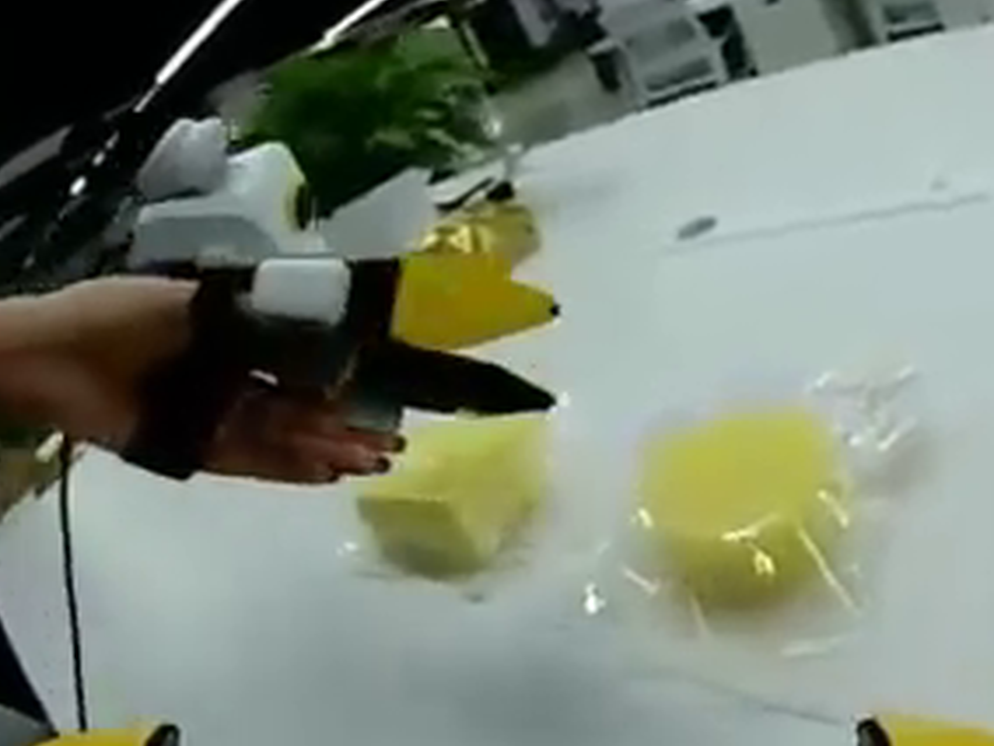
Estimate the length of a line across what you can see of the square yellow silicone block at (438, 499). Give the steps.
Actual size ≈ 9.9 cm
Endpoints: (358, 499), (544, 499)
Size in pixels = 544 - 358 = 186 px
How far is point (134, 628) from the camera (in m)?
0.501
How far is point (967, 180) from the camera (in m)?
0.443
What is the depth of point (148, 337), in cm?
25.6
